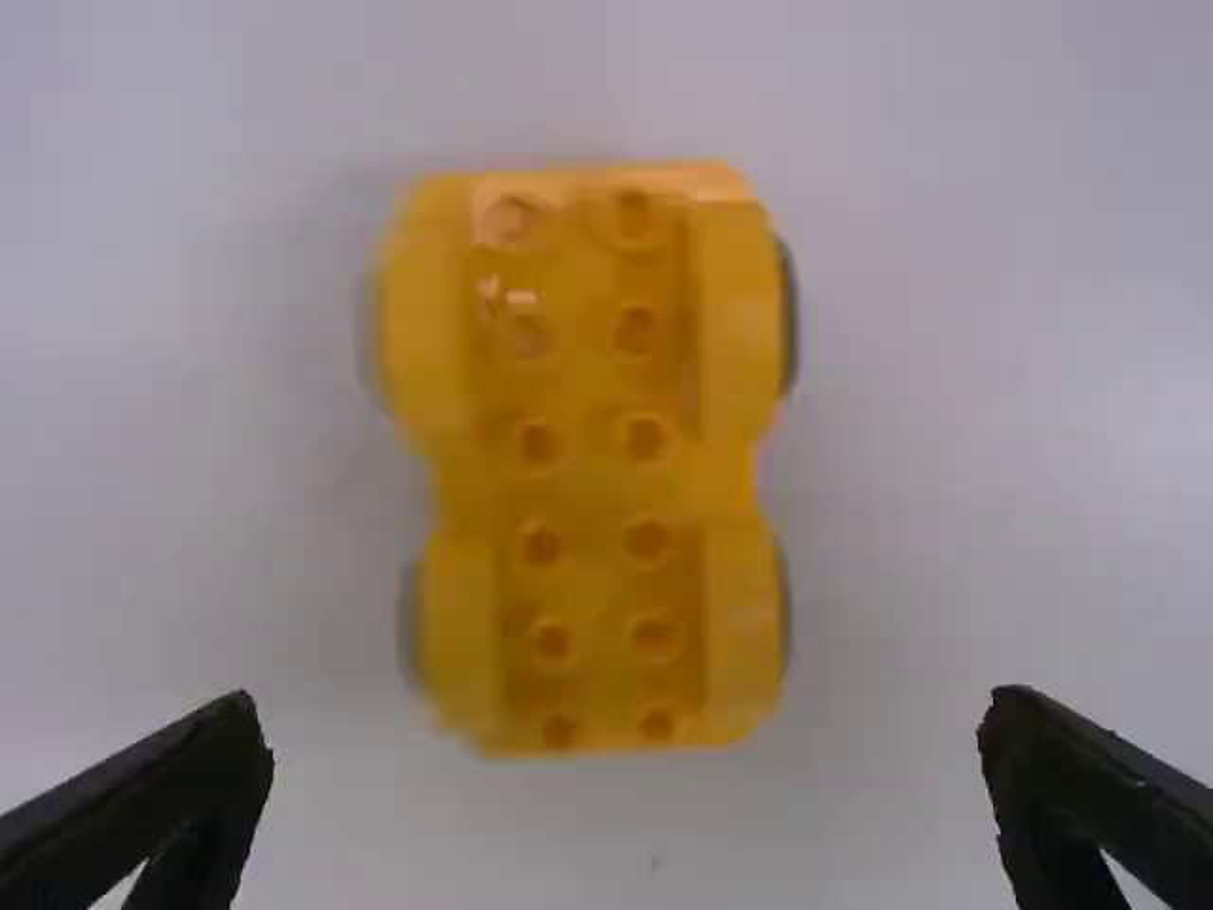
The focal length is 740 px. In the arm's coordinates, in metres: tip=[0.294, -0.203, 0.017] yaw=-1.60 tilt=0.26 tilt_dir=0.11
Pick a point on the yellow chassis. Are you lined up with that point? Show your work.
Yellow chassis: pixel (590, 476)
Going straight down, the gripper lands at: (631, 645)
Offset right in the picture ≈ -0.006 m
Offset up in the picture ≈ 0.028 m
Picture right, in the arm's axes = (cos(yaw), sin(yaw)) = (cos(-1.60), sin(-1.60)) = (-0.029, -1.000)
Picture up, in the arm's axes = (-sin(yaw), cos(yaw)) = (1.000, -0.029)
Move = offset right × picture right + offset up × picture up = -0.006 × (-0.029, -1.000) + 0.028 × (1.000, -0.029) = (0.028, 0.005) m
Goal = tip + move = (0.294, -0.203) + (0.028, 0.005) = (0.322, -0.198) m
Length of the move = √(0.028² + 0.005²) = 0.028 m
Lined up (within 0.02 m)? 0.028 ≥ 0.02, so no
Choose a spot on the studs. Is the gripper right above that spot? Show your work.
Studs: pixel (645, 541)
Going straight down, the gripper lands at: (631, 645)
Offset right in the picture ≈ 0.003 m
Offset up in the picture ≈ 0.017 m
Picture right, in the arm's axes = (cos(yaw), sin(yaw)) = (cos(-1.60), sin(-1.60)) = (-0.029, -1.000)
Picture up, in the arm's axes = (-sin(yaw), cos(yaw)) = (1.000, -0.029)
Move = offset right × picture right + offset up × picture up = 0.003 × (-0.029, -1.000) + 0.017 × (1.000, -0.029) = (0.017, -0.003) m
Goal = tip + move = (0.294, -0.203) + (0.017, -0.003) = (0.311, -0.206) m
Length of the move = √(0.017² + (-0.003)²) = 0.017 m
Lined up (within 0.02 m)? 0.017 < 0.02, so yes
